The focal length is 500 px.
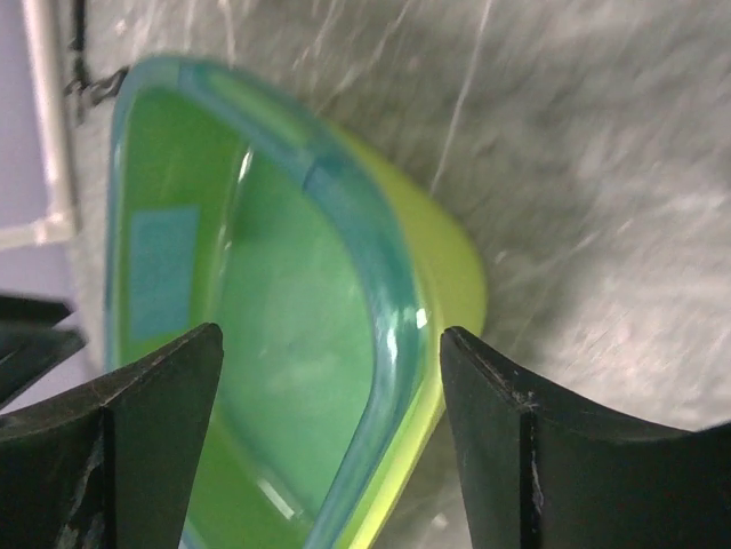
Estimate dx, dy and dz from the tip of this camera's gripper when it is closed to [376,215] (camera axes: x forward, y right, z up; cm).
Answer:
(2.8, 1.4, 3.9)

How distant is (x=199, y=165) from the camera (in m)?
0.340

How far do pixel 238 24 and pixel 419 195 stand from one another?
0.199 m

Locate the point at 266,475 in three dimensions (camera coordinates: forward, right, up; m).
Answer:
(0.438, -0.088, -0.178)

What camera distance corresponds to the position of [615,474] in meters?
0.052

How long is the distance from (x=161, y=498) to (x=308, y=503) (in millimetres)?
345

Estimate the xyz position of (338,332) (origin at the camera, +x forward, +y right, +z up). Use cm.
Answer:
(33.3, -1.8, -3.9)

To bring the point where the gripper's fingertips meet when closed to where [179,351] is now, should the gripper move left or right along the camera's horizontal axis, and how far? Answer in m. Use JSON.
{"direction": "left", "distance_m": 0.033}

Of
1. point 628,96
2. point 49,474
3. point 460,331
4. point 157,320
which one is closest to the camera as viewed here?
point 49,474

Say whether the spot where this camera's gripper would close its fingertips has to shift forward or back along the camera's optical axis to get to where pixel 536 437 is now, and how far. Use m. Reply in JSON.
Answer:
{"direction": "back", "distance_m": 0.075}

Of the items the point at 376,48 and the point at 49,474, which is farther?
the point at 376,48

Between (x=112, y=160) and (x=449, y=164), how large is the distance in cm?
21.4

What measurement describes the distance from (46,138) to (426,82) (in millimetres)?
556

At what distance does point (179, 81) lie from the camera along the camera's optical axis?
0.236 m

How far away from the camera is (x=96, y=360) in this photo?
747mm

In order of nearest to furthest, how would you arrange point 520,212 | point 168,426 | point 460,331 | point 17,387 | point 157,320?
point 168,426 < point 460,331 < point 520,212 < point 17,387 < point 157,320

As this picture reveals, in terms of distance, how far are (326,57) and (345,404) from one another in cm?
22.7

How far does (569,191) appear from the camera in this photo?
21.7 centimetres

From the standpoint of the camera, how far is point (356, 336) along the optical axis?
322 mm

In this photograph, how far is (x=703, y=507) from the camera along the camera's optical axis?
0.044 metres

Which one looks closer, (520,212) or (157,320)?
(520,212)

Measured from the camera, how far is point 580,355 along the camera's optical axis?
0.231 metres

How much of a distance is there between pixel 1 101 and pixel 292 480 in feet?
2.168

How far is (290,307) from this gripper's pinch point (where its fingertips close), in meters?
0.220

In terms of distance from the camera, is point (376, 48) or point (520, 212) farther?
point (376, 48)

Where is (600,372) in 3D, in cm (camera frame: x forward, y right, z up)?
(22.6, 10.6, -4.4)

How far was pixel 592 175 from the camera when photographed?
21.0 cm
